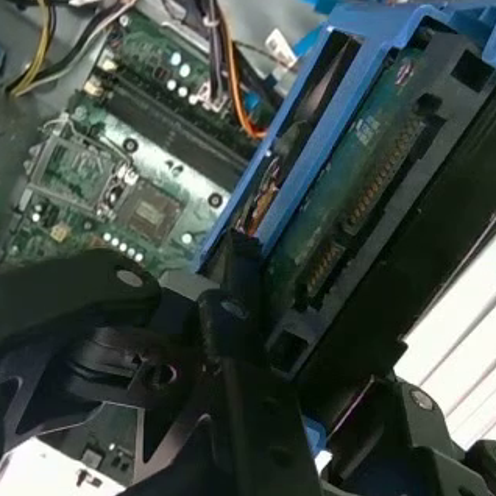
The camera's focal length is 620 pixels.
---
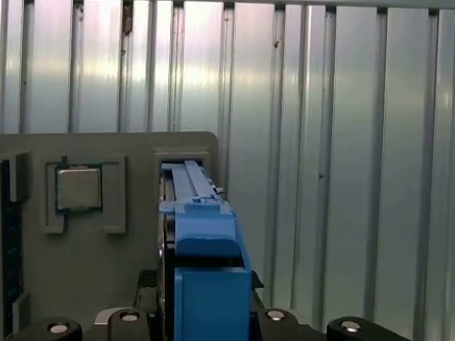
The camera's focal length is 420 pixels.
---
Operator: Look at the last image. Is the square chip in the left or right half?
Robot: left
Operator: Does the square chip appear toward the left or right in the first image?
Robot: left
